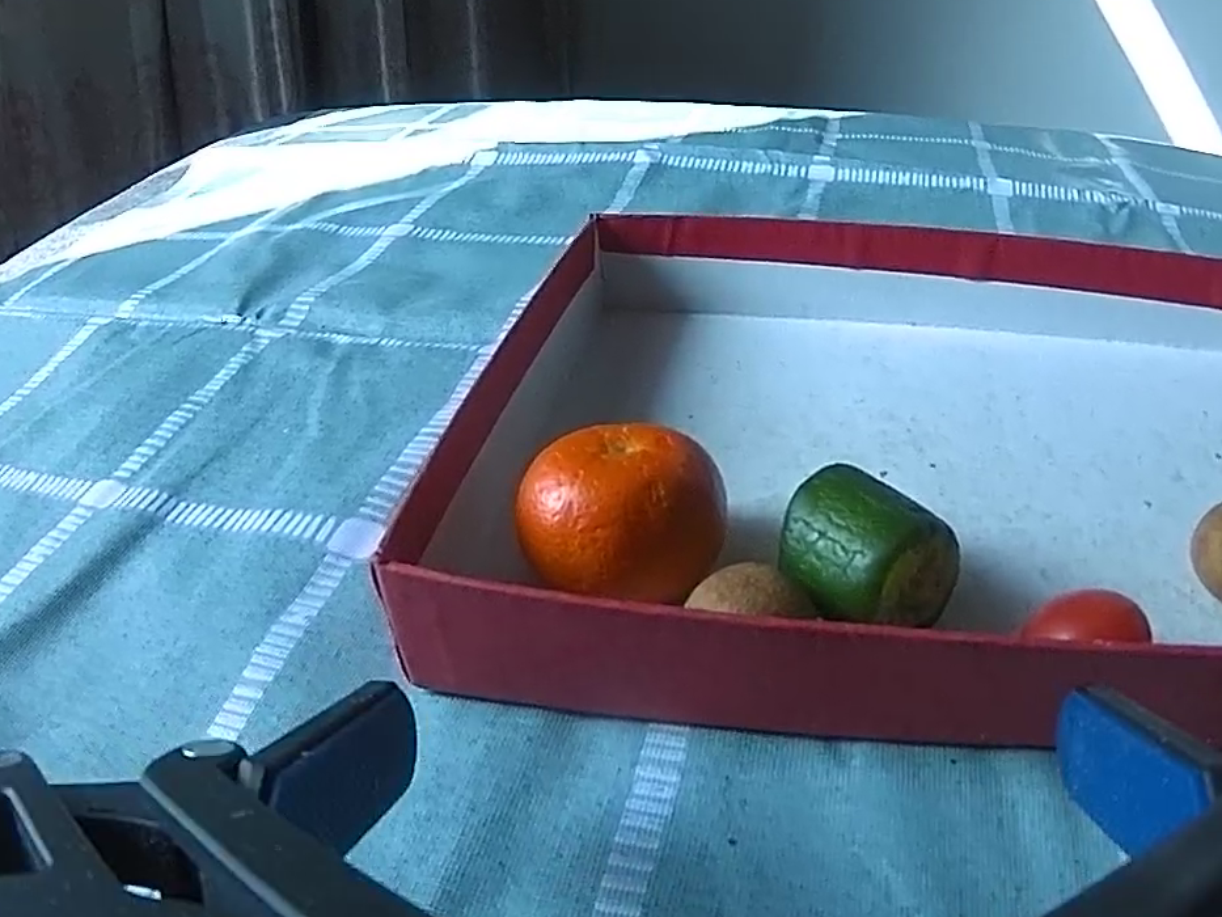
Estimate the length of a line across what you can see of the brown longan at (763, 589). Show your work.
Real size: about 2.0 cm
Endpoints: (697, 585), (803, 592)
Size in pixels = sqrt((803 - 697)^2 + (592 - 585)^2) = 106 px
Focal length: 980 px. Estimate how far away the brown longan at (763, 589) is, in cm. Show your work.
Distance from the camera = focal length * real size / size in pixels = 980 * 2.0 / 106 = 18.5 cm
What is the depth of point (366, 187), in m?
0.471
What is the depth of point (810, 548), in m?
0.191
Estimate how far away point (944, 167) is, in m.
0.507
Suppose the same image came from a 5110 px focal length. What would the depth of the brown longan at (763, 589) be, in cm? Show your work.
Distance from the camera = focal length * real size / size in pixels = 5110 * 2.0 / 106 = 96.4 cm
